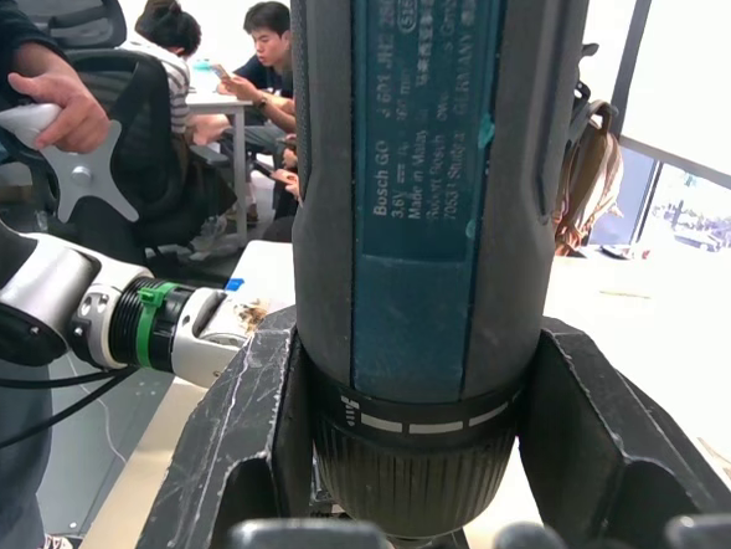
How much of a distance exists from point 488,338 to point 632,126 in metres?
1.33

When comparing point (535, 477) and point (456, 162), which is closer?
point (456, 162)

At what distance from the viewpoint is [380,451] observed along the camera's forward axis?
0.243 ft

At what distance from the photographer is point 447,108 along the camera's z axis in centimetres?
5.6

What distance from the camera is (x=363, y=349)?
6.7cm

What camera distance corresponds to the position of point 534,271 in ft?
0.21

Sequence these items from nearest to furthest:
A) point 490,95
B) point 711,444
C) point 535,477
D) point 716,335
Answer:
point 490,95 → point 535,477 → point 711,444 → point 716,335

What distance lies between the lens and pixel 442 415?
0.07 meters

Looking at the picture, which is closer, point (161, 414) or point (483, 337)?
point (483, 337)

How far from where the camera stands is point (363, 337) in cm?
6.6

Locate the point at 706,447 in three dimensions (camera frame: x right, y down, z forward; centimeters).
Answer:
(23.6, 12.0, 32.8)

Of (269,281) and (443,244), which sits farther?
(269,281)

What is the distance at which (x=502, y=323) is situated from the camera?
6.5cm

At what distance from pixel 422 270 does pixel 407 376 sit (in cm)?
1.6

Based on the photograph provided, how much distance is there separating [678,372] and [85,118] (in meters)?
0.61

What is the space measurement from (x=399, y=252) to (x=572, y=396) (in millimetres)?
31

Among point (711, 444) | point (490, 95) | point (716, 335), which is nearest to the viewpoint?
point (490, 95)

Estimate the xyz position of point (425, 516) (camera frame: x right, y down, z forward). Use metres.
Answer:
(0.010, 0.041, 0.081)

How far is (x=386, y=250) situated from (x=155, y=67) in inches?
52.52

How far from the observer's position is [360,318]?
6.5 cm

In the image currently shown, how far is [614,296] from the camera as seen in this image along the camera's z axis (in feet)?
1.77

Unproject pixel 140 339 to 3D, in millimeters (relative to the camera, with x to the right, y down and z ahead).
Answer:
(-131, 38, 287)
